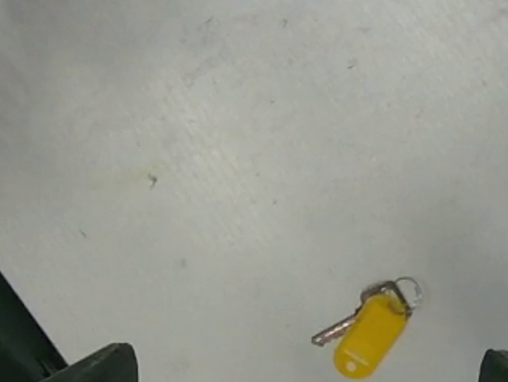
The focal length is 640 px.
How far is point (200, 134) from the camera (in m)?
0.317
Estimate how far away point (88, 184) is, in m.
0.334
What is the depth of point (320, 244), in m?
0.319
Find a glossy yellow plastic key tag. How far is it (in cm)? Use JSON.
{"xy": [367, 334], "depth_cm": 31.7}
